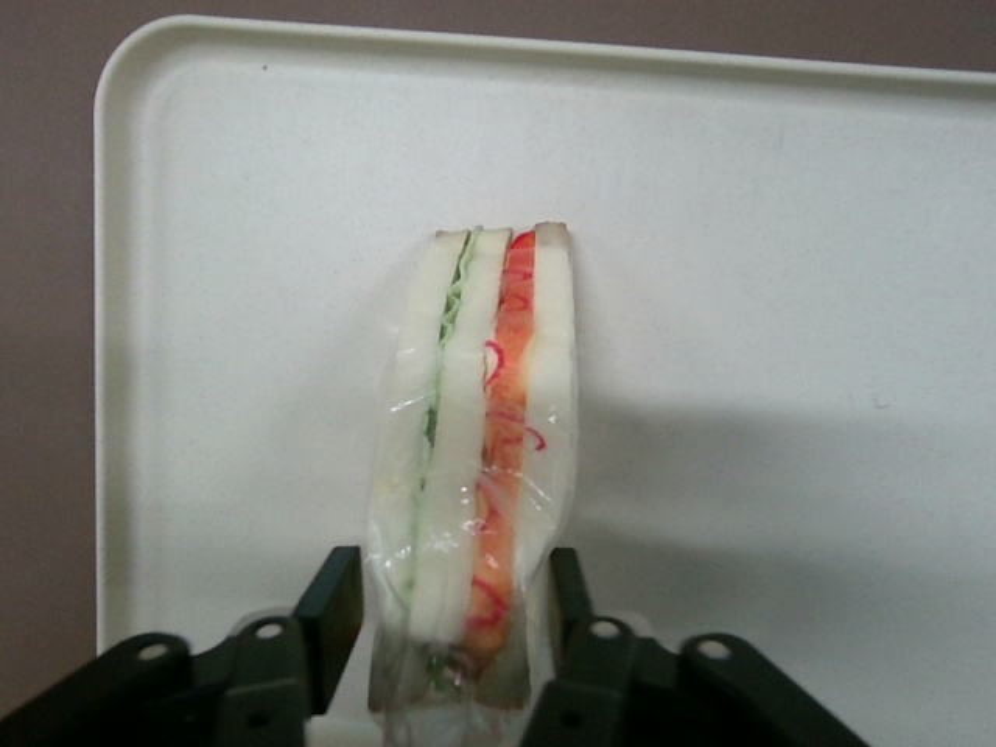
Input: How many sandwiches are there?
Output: There is one sandwich.
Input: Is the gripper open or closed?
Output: The gripper is open, with its fingers apart on either side of the wrapped item.
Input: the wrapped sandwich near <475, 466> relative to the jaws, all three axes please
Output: Estimate: 0.006 meters right, 0.035 meters up and 0.012 meters back.
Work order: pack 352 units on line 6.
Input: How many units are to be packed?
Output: The work order calls for 352 units.
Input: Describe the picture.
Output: A sandwich with green and orange-red fillings, wrapped in clear plastic, sits on a white tray between two black gripper fingers.
